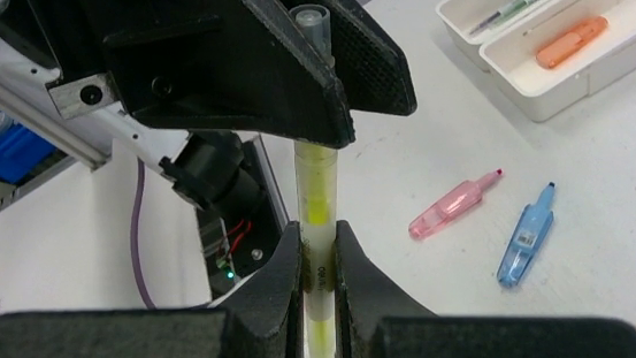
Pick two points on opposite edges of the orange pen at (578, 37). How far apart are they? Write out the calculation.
Real size ~ 9.0 cm
Endpoints: (539, 64), (606, 18)
Size in pixels = sqrt((606 - 539)**2 + (64 - 18)**2) = 81 px
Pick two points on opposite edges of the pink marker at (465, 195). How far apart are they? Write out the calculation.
Real size ~ 11.7 cm
Endpoints: (411, 234), (502, 170)
Size in pixels = sqrt((502 - 411)**2 + (234 - 170)**2) = 111 px
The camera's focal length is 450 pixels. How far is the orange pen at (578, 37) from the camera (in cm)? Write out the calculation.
Distance from the camera = focal length * real size / size in pixels = 450 * 9.0 / 81 = 50.0 cm
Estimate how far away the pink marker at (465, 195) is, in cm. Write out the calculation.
Distance from the camera = focal length * real size / size in pixels = 450 * 11.7 / 111 = 47.4 cm
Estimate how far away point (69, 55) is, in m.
0.120
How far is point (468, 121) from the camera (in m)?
0.529
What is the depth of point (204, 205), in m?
0.529
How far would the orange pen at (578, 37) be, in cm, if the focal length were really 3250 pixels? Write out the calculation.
Distance from the camera = focal length * real size / size in pixels = 3250 * 9.0 / 81 = 361.1 cm
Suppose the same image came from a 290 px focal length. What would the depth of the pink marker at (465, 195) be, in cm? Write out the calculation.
Distance from the camera = focal length * real size / size in pixels = 290 * 11.7 / 111 = 30.6 cm
